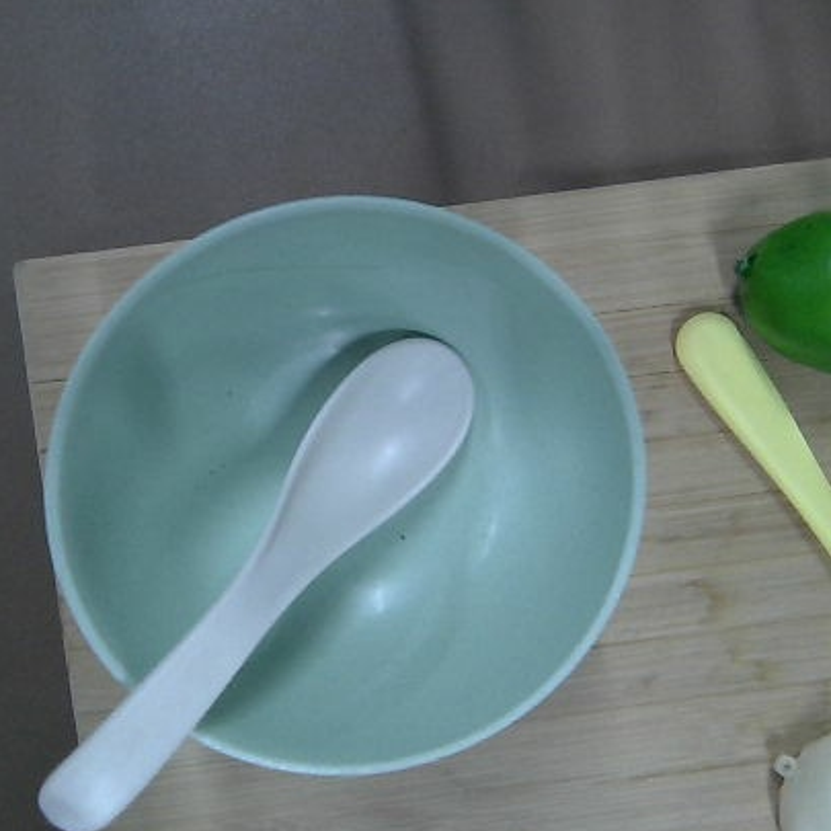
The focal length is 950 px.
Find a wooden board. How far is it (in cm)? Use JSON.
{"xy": [635, 778], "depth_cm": 32.5}
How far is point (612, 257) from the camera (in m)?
0.32
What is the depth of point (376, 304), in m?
0.25
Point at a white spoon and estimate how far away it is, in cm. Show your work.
Location: (384, 436)
Endpoints: (39, 804), (457, 355)
Span in the image = √((457 − 39)² + (804 − 355)²) = 613 px
Actual span ≈ 14.8 cm
Distance from the camera = focal length × actual span ÷ span in the image = 950 × 14.8 ÷ 613 = 22.9 cm
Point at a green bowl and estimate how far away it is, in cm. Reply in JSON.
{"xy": [456, 616], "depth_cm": 25.8}
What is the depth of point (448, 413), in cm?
25.4
